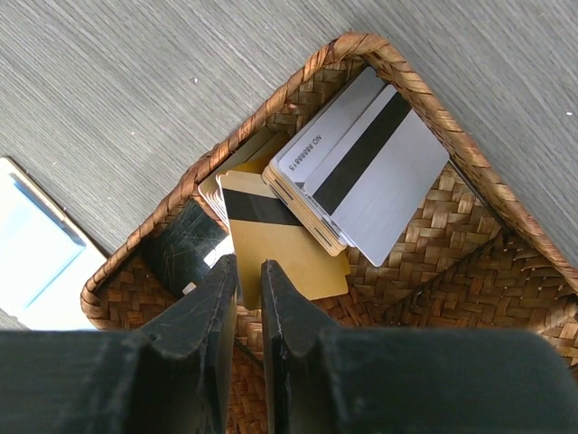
The depth of the black card at (182, 244) is 9.9 inches.
The depth of pixel (485, 242) is 9.8 inches.
The depth of the yellow-tan card at (282, 244) is 6.5 inches.
The depth of pixel (424, 174) is 8.0 inches.
The depth of pixel (519, 310) is 7.7 inches.
The depth of pixel (462, 48) is 8.4 inches.
The distance from the camera to pixel (147, 57) is 8.8 inches.
